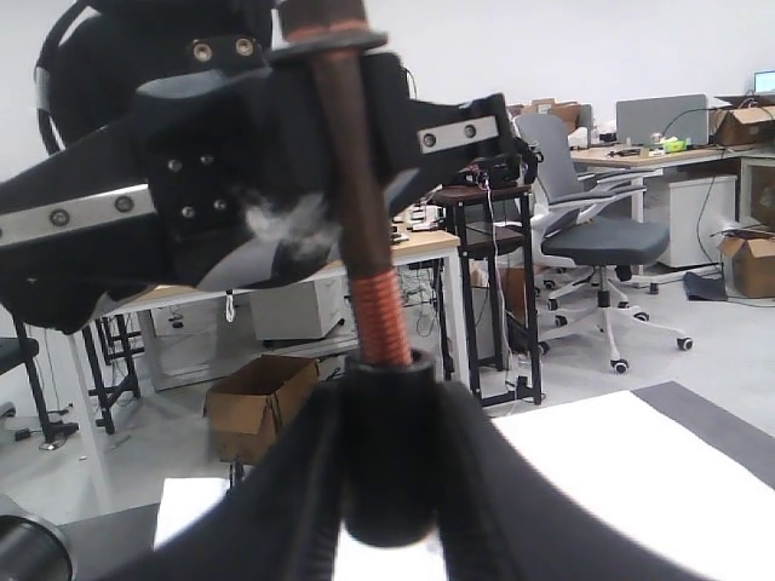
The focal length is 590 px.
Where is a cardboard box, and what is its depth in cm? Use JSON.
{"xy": [259, 398], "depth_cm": 196.3}
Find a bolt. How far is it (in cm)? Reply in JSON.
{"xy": [61, 218], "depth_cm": 15.5}
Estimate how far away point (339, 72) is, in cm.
10.0
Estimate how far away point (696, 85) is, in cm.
447.2
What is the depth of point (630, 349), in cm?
259.9
